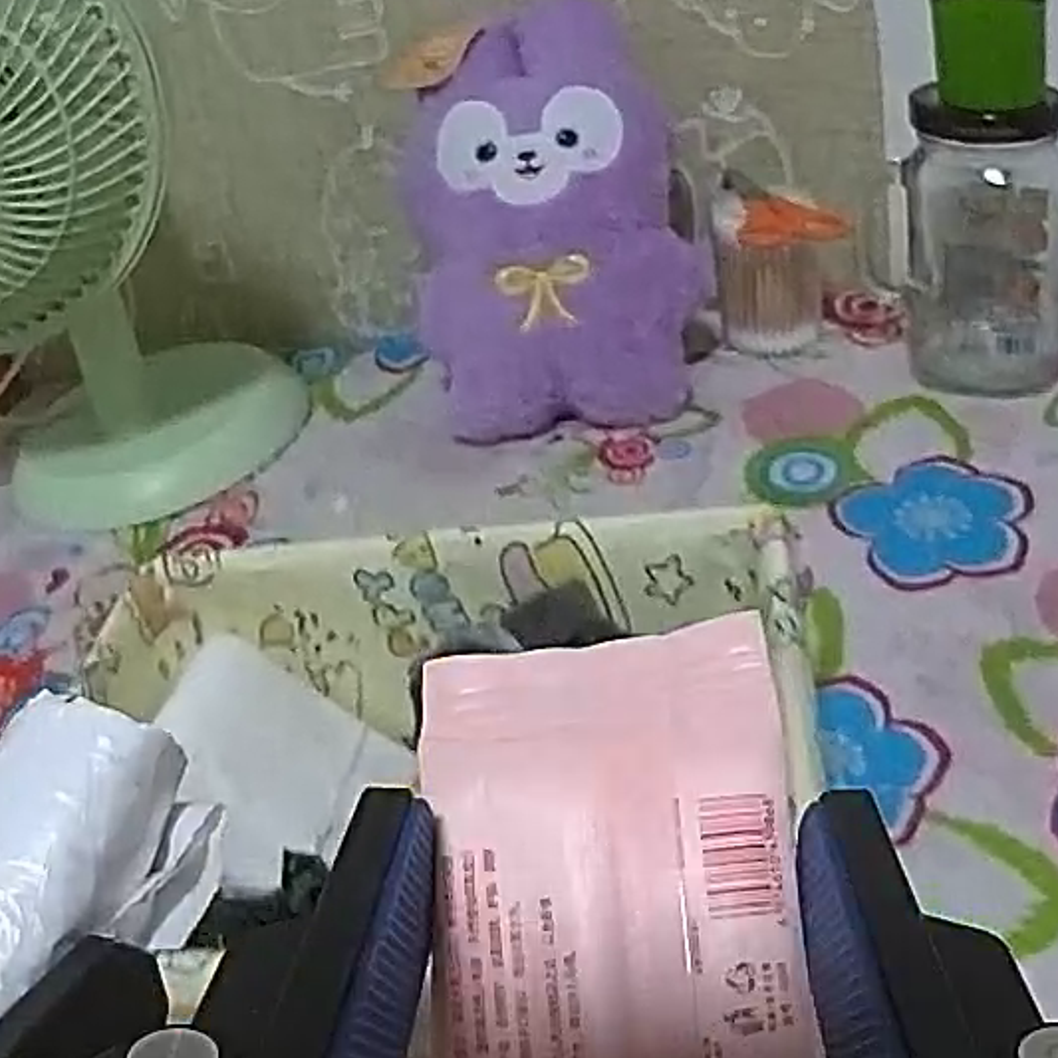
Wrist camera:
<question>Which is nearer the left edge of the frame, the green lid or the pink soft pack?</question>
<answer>the pink soft pack</answer>
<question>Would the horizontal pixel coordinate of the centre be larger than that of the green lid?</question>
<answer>no</answer>
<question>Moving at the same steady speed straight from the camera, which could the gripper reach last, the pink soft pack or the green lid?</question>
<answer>the green lid</answer>
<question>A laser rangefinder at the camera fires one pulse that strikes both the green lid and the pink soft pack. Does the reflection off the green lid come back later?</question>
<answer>yes</answer>
